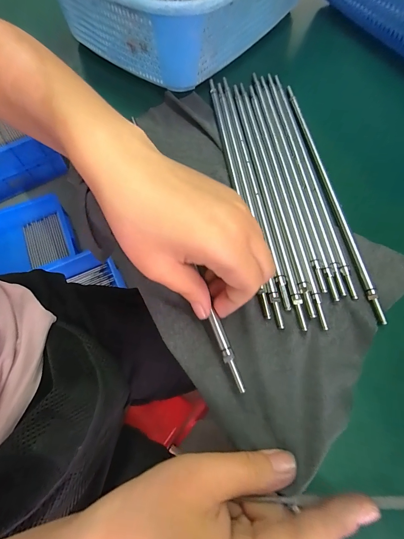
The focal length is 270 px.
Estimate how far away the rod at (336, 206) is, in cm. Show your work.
Edges: (287, 85), (383, 325)
True size ≈ 24.2 cm
Apparent size = √((383 - 287)² + (325 - 85)²) = 258 px
Depth = focal length · true size / apparent size = 270 · 24.2 / 258 = 25.3 cm
